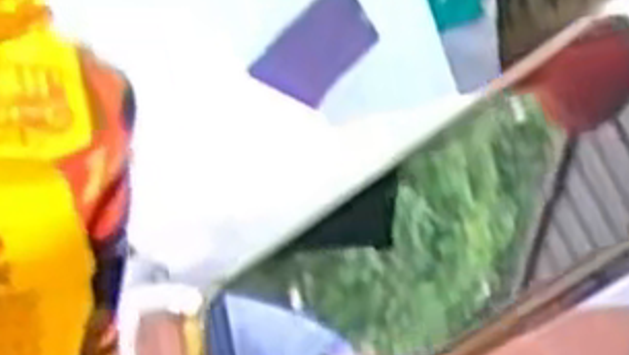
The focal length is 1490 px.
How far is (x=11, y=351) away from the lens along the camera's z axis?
396mm

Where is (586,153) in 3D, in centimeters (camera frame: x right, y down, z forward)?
(7.7, -0.7, 42.1)

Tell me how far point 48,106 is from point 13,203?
7.2cm

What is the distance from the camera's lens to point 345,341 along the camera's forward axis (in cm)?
48.7

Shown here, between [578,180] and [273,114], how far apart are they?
1.448 ft

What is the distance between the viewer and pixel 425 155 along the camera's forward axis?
16.85 inches

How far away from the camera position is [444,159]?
0.426m

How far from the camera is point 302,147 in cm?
87.0

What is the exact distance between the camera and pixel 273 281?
47.6cm

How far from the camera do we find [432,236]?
17.77 inches

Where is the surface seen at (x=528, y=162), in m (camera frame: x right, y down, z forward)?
(0.061, -0.004, 0.426)

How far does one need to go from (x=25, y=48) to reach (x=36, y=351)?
0.265 ft

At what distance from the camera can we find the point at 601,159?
42.2 centimetres

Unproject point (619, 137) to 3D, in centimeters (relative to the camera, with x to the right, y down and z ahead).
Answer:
(8.5, -1.1, 41.5)

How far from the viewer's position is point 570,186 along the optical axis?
1.412 feet
